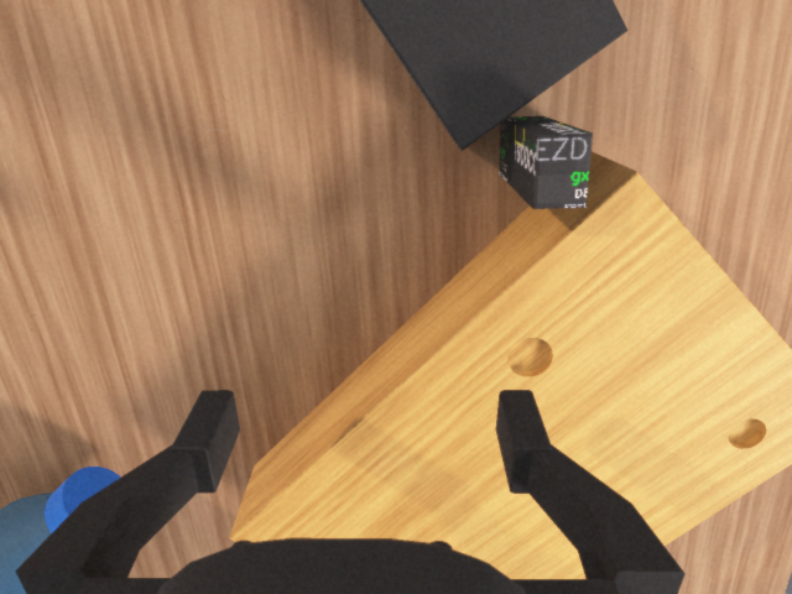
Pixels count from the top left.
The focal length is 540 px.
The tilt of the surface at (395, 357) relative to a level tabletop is 90°.
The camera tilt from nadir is 23°.
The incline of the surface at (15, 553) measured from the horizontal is 40°.
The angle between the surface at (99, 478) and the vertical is 0°.
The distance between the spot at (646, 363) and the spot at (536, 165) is 8 cm.
